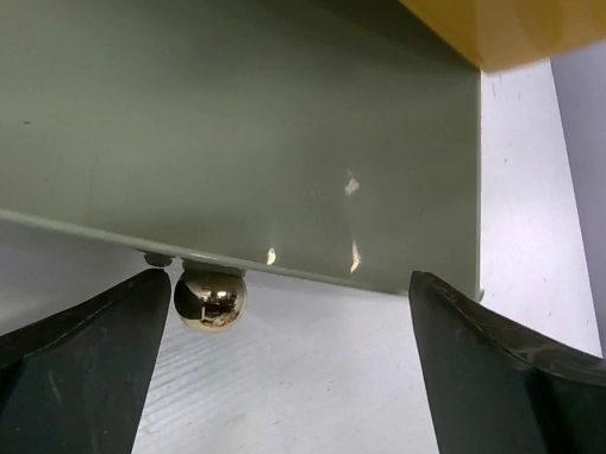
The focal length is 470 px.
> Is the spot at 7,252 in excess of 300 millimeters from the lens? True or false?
False.
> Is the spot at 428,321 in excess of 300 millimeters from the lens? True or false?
False.
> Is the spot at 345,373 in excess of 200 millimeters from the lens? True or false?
True.
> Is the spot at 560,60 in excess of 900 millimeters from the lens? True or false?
False.
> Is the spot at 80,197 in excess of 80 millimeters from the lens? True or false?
True.
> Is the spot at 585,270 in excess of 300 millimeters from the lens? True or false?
True.
